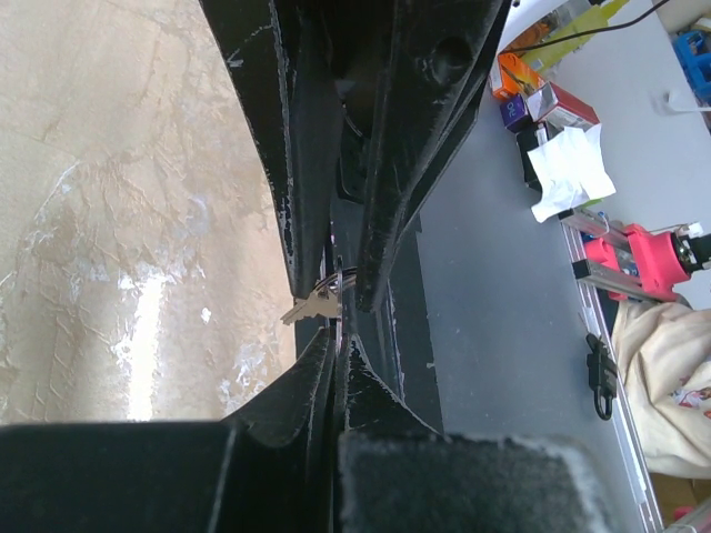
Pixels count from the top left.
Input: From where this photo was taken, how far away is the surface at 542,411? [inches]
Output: 20.7 inches
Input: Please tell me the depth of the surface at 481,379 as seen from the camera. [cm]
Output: 46.7 centimetres
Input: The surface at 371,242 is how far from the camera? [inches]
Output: 4.7 inches
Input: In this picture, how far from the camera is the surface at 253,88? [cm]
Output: 9.9 centimetres
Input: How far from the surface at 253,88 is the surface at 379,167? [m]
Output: 0.034 metres
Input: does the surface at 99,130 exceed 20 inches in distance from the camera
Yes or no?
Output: no
